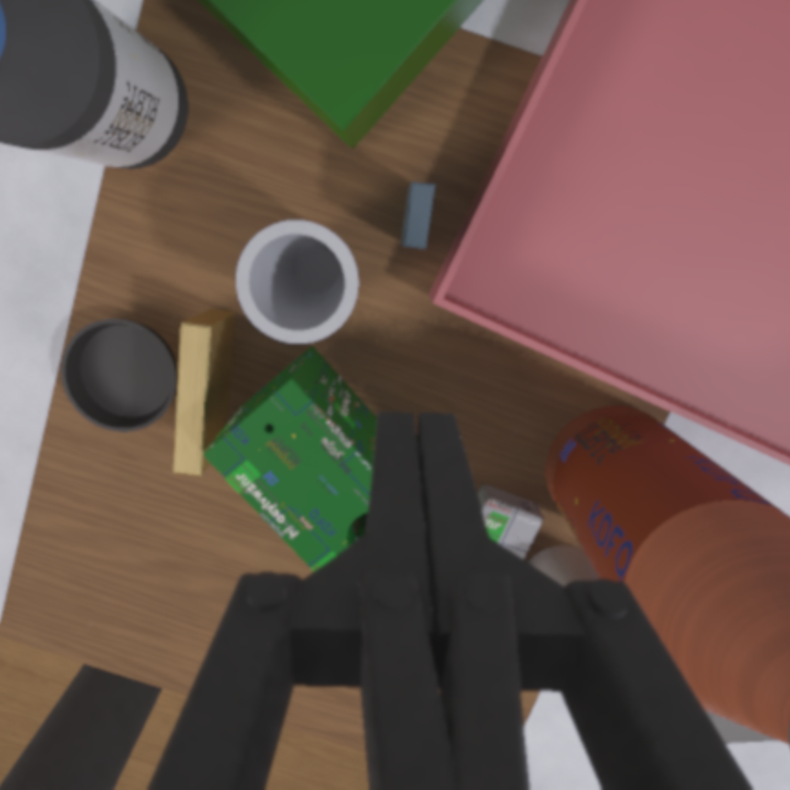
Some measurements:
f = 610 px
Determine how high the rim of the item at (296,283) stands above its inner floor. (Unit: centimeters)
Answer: 7
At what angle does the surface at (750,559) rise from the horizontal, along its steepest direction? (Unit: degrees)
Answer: 60
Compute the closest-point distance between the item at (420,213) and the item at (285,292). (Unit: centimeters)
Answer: 2
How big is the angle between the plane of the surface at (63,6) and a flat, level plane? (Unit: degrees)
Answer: 57
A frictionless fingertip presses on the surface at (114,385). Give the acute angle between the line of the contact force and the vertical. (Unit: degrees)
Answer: 0
